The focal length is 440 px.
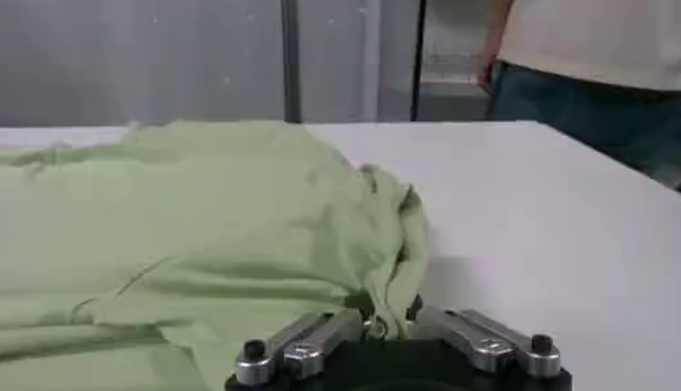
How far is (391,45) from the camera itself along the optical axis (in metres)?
1.291

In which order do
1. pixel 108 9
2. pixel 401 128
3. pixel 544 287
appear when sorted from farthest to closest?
pixel 108 9
pixel 401 128
pixel 544 287

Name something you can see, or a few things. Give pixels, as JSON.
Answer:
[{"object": "shirt", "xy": [157, 238]}]

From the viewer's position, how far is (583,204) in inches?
13.18

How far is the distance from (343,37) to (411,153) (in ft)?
4.607

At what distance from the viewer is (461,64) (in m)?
1.340

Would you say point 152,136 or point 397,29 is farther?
point 397,29

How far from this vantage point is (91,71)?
1.667 m

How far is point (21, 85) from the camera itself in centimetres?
165.7

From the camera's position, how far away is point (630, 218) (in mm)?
312

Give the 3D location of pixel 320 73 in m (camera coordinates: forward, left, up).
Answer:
(1.756, 0.078, 0.480)

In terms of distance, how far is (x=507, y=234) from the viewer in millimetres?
290

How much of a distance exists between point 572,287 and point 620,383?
0.226ft

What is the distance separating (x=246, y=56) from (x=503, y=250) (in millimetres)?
1605

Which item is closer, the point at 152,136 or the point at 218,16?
the point at 152,136

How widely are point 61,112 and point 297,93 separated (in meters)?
0.879

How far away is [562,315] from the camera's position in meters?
0.217

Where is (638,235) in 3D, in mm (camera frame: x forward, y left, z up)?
(290, -210, -28)
